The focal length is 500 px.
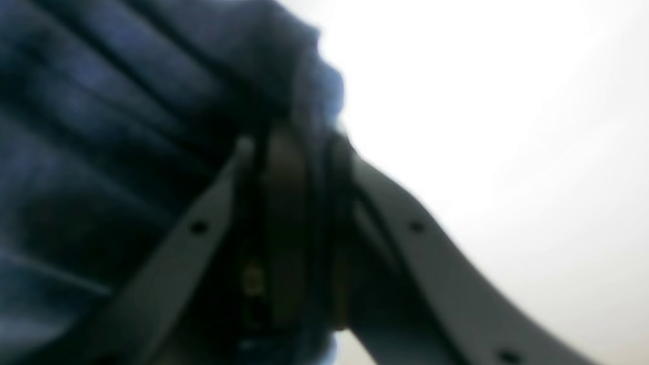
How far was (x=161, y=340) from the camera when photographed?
6.1cm

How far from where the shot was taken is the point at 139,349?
0.192ft

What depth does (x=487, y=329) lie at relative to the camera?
6.2 cm

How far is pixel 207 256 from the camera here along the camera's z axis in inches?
3.08
